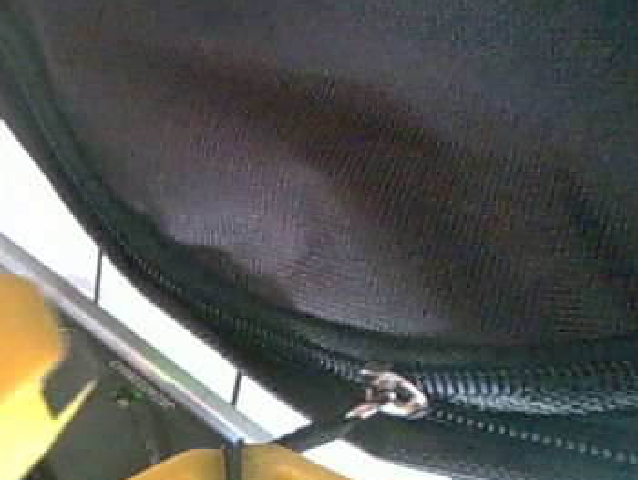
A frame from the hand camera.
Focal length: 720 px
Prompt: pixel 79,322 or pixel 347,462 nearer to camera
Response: Pixel 347,462, it seems.

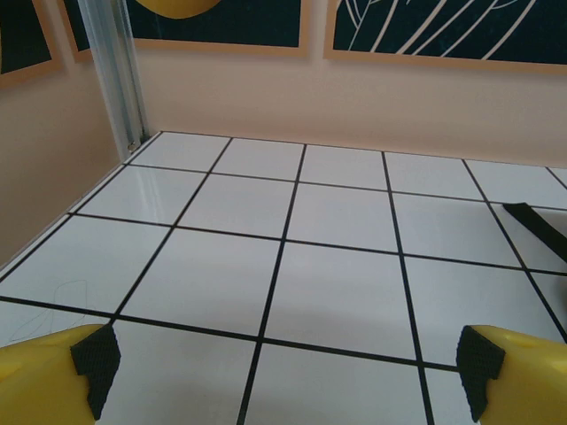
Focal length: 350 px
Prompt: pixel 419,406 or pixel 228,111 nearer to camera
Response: Pixel 419,406, it seems.

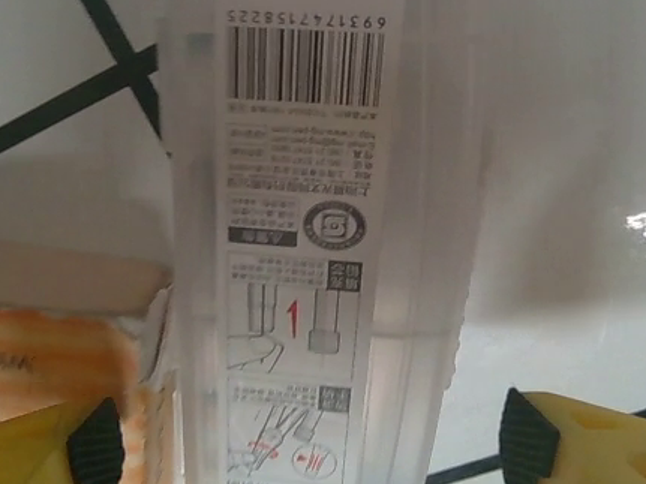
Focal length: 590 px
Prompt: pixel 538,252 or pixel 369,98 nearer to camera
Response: Pixel 369,98, it seems.

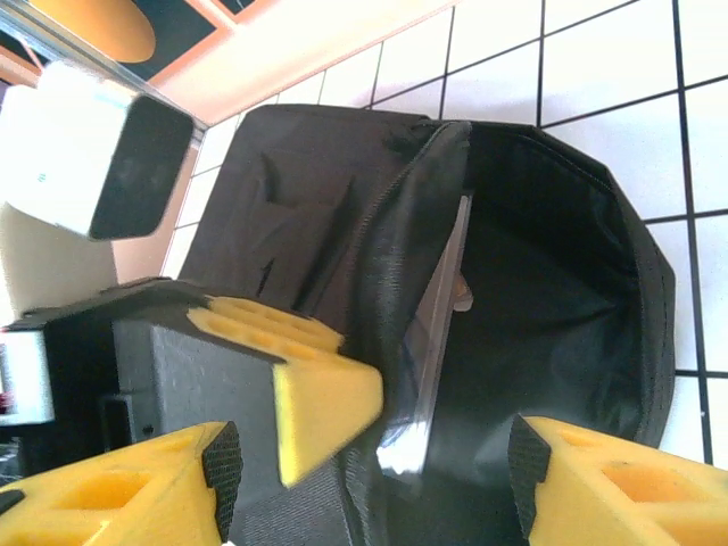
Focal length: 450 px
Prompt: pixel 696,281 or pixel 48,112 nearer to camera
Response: Pixel 48,112, it seems.

